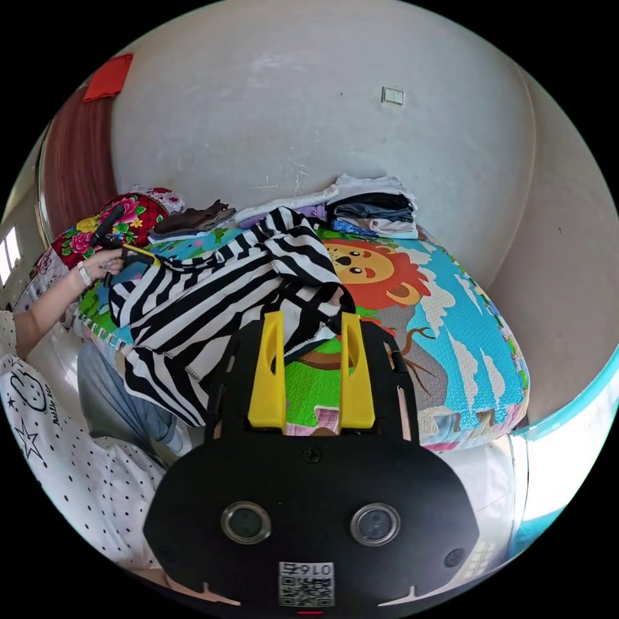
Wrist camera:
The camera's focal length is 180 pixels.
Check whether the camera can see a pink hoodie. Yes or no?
no

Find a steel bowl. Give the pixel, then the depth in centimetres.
This image doesn't seem to have a steel bowl in it.

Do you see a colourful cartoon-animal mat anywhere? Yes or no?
yes

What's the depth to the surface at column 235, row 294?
40.7 cm

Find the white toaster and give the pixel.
The camera can't see the white toaster from here.

